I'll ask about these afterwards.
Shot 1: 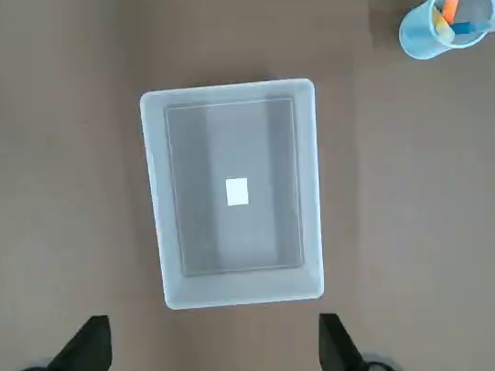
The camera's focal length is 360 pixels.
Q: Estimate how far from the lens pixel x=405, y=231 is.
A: 62.2 centimetres.
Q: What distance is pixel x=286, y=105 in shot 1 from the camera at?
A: 58.8 centimetres.
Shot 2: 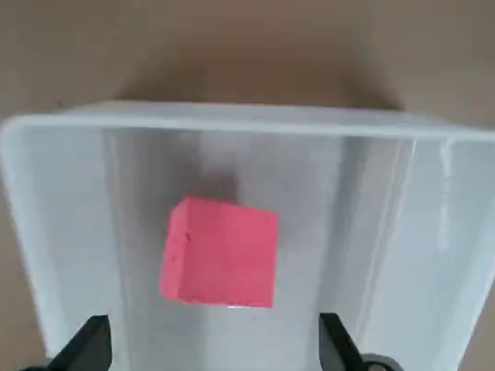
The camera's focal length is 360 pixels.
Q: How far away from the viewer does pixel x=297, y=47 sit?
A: 23.4 centimetres.
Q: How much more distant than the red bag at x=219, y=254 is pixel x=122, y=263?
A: 6.3 centimetres.
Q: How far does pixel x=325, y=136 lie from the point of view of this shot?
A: 25.8 centimetres.
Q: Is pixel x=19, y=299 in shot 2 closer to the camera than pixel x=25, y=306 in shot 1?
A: Yes.
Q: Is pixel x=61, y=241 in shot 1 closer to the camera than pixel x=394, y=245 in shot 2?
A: No.
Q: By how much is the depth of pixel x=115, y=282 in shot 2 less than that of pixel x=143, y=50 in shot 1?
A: 29.8 centimetres.
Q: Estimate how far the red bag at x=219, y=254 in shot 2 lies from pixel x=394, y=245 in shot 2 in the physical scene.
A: 15.1 centimetres.
